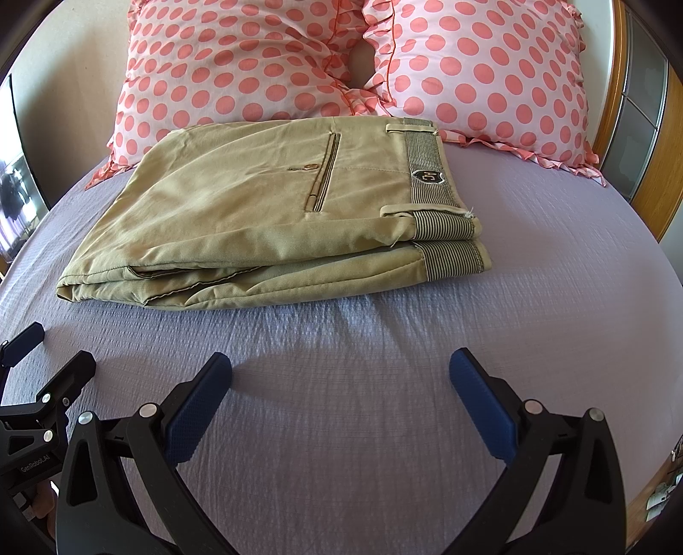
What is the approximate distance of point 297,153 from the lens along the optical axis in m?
0.209

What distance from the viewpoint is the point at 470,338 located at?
4.67 inches

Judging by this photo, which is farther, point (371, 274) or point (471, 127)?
point (471, 127)

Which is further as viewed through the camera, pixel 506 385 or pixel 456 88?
pixel 456 88

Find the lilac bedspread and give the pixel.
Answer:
(534, 265)

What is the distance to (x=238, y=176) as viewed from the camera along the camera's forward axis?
188 mm

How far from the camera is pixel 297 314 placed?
130mm

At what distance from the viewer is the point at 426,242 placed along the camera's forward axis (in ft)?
0.401

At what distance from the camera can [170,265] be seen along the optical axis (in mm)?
113

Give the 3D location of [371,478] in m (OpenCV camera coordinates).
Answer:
(0.012, 0.078, 0.080)

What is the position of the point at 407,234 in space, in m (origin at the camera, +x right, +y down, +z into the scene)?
(0.031, -0.020, 0.119)

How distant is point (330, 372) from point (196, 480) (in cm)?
8.1

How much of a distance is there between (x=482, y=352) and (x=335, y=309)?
0.078m

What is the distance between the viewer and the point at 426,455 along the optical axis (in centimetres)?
8.5

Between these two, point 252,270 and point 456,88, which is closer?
point 252,270

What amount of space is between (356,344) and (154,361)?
10.8cm

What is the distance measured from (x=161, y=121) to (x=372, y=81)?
322 mm

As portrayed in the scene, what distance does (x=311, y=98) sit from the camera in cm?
29.0
